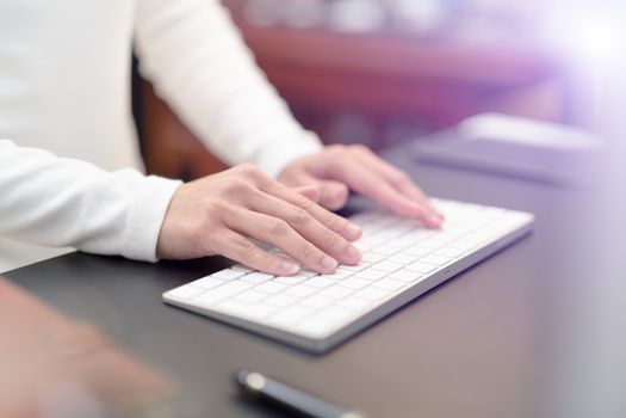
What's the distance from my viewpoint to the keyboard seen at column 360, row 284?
approx. 90.6 cm
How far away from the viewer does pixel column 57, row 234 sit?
approx. 99.8 cm
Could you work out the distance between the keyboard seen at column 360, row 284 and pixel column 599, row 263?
approx. 22.1 cm
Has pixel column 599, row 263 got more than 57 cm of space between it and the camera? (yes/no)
yes
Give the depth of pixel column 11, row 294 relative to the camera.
approx. 89.9 cm
